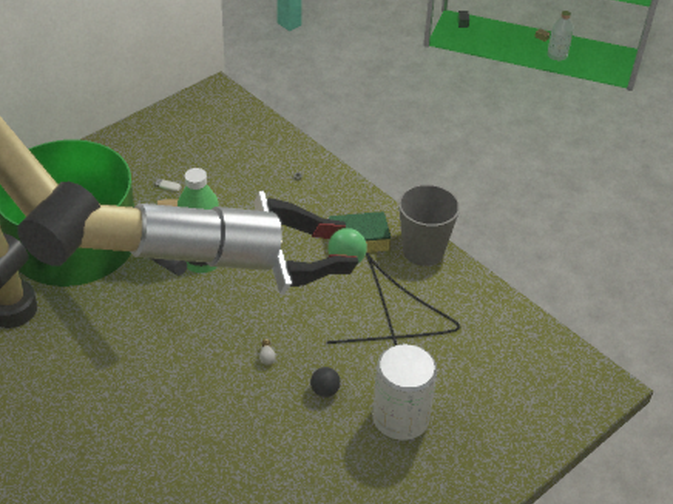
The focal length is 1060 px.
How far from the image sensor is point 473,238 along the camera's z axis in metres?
2.97

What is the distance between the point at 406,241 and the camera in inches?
61.31

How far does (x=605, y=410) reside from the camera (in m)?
1.41

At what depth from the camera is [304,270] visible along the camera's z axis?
102.3 cm

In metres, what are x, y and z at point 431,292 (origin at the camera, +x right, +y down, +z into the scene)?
(0.137, 0.058, 1.546)

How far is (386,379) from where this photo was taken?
129.5 centimetres

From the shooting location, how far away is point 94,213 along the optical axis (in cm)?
94.5

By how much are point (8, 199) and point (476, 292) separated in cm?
70.7

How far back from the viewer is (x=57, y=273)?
1.51 metres

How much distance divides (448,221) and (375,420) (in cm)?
31.7

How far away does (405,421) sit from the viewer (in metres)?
1.33

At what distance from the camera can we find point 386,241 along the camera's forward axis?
5.195ft

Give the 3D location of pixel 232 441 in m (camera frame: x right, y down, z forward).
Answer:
(-0.133, 0.242, 1.353)

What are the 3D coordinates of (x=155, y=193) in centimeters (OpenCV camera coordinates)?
(-28.9, -9.3, 167.4)

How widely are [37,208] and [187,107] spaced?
36.63 inches
